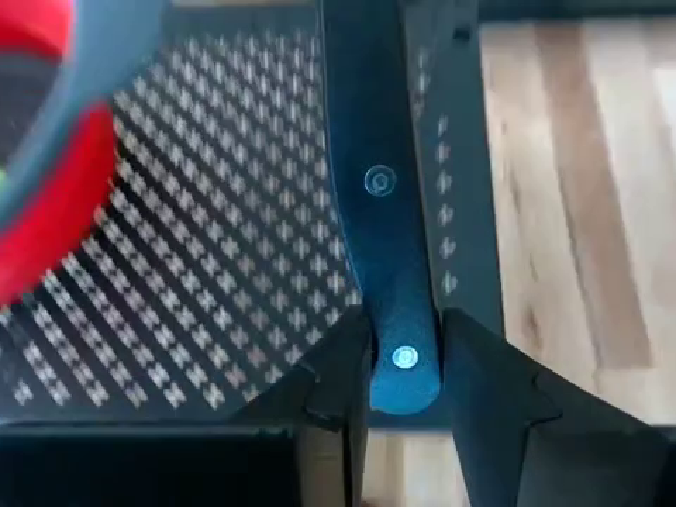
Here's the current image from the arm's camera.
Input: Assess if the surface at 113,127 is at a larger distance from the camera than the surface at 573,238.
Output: No
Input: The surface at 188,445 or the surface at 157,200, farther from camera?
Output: The surface at 157,200
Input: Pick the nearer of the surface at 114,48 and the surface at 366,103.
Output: The surface at 366,103
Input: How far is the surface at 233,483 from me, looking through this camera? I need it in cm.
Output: 3.6 centimeters
